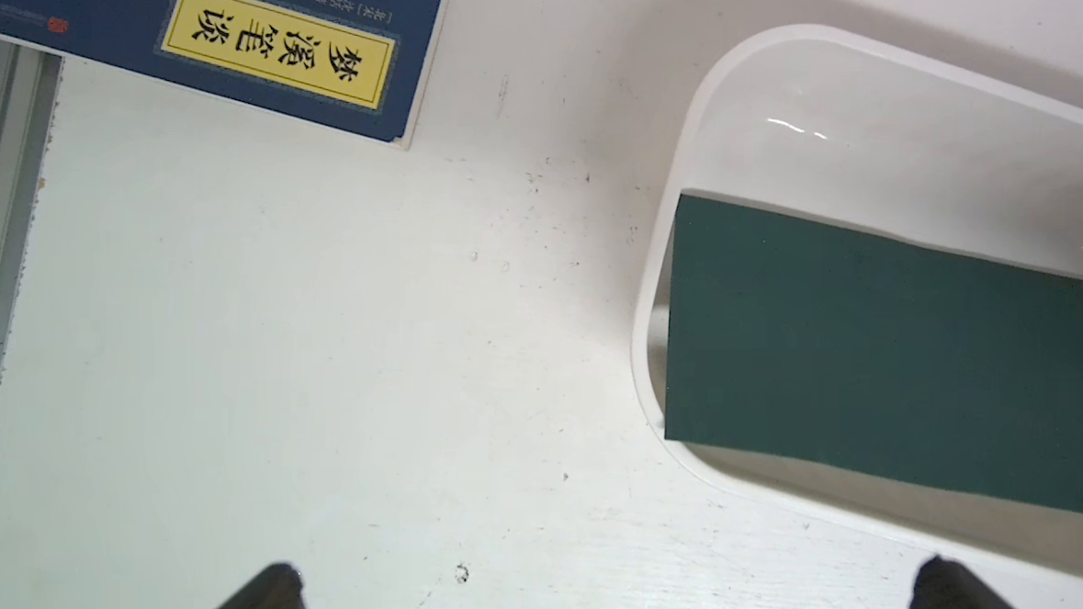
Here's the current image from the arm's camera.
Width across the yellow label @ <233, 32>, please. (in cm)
Looks like 2.9 centimetres.
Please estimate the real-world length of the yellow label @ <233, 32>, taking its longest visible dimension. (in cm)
I'd guess 9.2 centimetres.
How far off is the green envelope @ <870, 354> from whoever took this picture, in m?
The green envelope @ <870, 354> sits about 0.242 metres away.
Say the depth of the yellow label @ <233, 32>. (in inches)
It's roughly 10.4 inches from the lens.
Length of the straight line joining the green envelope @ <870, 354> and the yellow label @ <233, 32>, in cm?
approx 29.2 centimetres
